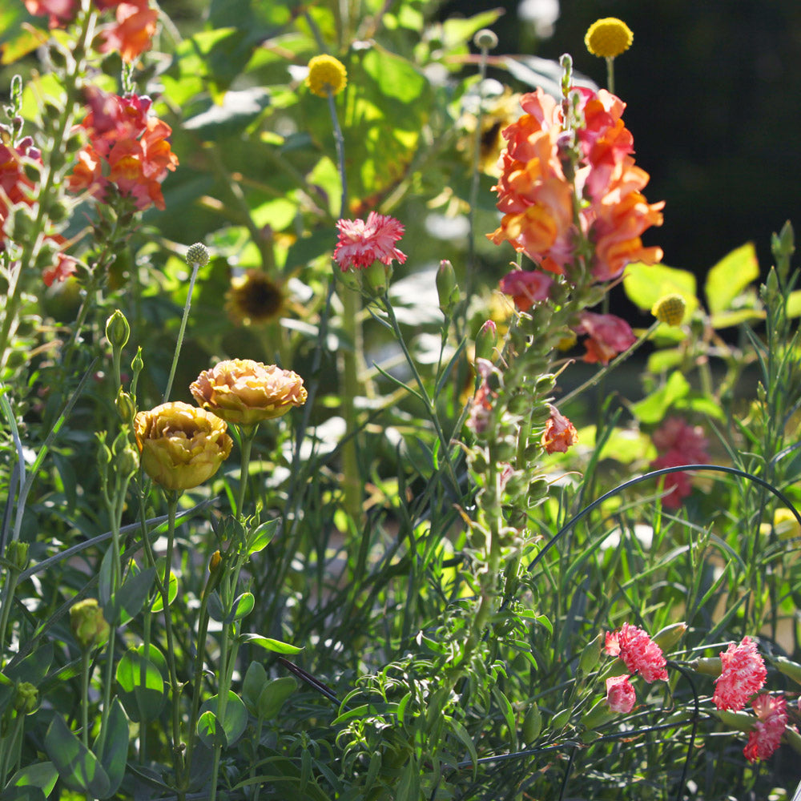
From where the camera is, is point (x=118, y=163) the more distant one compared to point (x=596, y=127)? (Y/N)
Y

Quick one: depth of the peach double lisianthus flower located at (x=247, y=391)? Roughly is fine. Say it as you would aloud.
seven hundred twenty-four millimetres

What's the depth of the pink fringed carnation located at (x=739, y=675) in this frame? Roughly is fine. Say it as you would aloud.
seven hundred sixty-one millimetres

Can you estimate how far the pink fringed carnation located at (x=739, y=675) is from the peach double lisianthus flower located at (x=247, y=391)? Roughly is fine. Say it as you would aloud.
three hundred thirty-nine millimetres

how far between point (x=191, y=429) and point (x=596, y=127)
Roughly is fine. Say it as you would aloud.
two hundred seventy-five millimetres

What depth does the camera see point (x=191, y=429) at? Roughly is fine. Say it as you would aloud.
seven hundred nine millimetres

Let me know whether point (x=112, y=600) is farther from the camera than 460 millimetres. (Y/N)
Y

